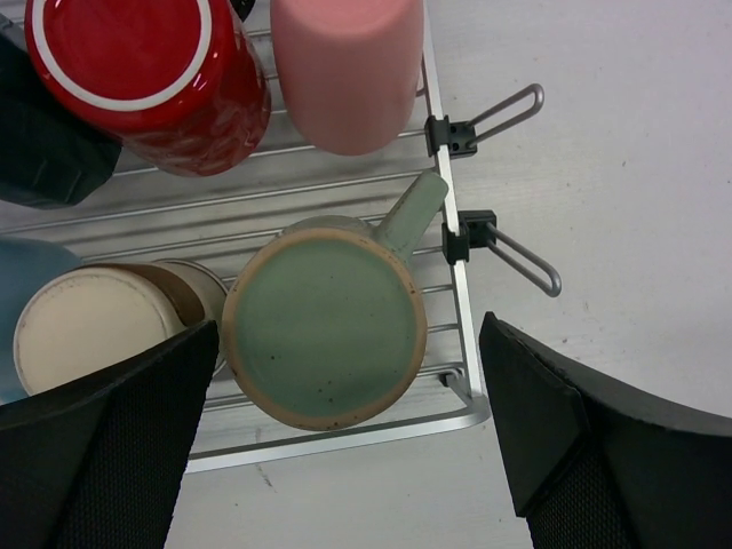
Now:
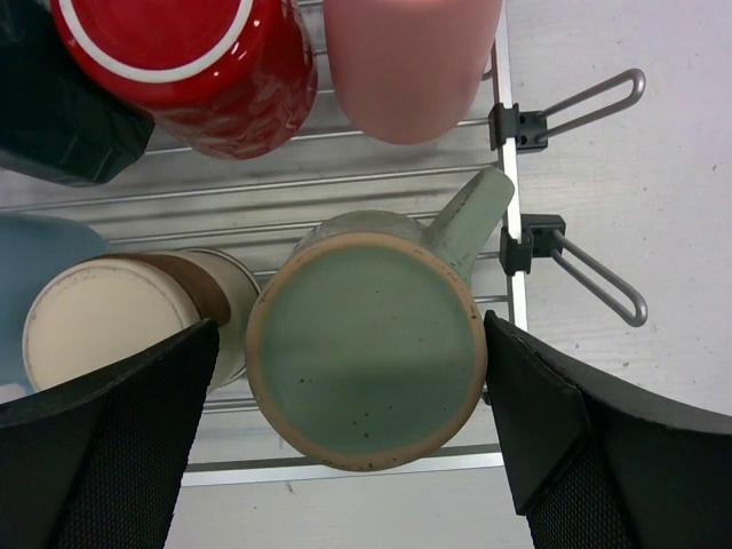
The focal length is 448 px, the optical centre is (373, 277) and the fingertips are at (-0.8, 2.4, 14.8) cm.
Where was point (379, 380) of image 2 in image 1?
[338, 352]
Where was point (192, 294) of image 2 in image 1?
[170, 295]
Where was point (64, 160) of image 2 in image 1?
[35, 184]
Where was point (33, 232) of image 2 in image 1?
[13, 251]
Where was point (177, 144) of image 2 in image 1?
[144, 165]
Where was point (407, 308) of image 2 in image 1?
[358, 288]
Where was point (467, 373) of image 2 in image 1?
[411, 340]
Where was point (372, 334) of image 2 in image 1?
[330, 313]
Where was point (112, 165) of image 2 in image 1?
[82, 187]
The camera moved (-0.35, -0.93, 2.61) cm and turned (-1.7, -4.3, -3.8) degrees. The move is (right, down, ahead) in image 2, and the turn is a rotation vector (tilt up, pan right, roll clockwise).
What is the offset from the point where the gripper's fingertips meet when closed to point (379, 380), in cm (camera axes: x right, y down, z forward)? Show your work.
Match in image 1: (338, 352)
Lens distortion: small
Corrected for the turn = (338, 352) rotated by (1.7, 4.3, 3.8) degrees = (367, 337)
Disparity in y = 337 − 380 = -43 px
Pixels from centre = 337 − 277 = 60 px
Depth = (focal length × move down − pixels from centre × move ahead) ÷ disparity = (448 × (-0.93) − 60 × 2.61) ÷ (-43) = (-416.64 − 156.6) ÷ (-43) = -573.24 ÷ (-43) = 13.3 cm
Right of the camera = (x − centre x) × depth ÷ focal length = (379 − 373) × 13.3 ÷ 448 = 0.2 cm
Down from the camera = (y − centre y) × depth ÷ focal length = (380 − 277) × 13.3 ÷ 448 = 3.1 cm
Offset = (right, down, depth) − fingertips = (0.2, 3.1, 13.3) − (-0.8, 2.4, 14.8) = (1.0, 0.7, -1.5) cm
Between the fingers? yes
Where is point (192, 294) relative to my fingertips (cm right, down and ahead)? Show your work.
Match in image 1: (170, 295)
Lens distortion: small
Corrected for the turn = (170, 295) rotated by (1.7, 4.3, 3.8) degrees = (209, 269)
Disparity in y = 269 − 294 = -25 px
Pixels from centre = 269 − 277 = -8 px
Depth = (focal length × move down − pixels from centre × move ahead) ÷ disparity = (448 × (-0.93) − (-8) × 2.61) ÷ (-25) = (-416.64 − (-20.88)) ÷ (-25) = -395.76 ÷ (-25) = 15.8 cm
Right of the camera = (x − centre x) × depth ÷ focal length = (192 − 373) × 15.8 ÷ 448 = -6.4 cm
Down from the camera = (y − centre y) × depth ÷ focal length = (294 − 277) × 15.8 ÷ 448 = 0.6 cm
Offset = (right, down, depth) − fingertips = (-6.4, 0.6, 15.8) − (-0.8, 2.4, 14.8) = (-5.6, -1.8, 1.0) cm
Between the fingers? no
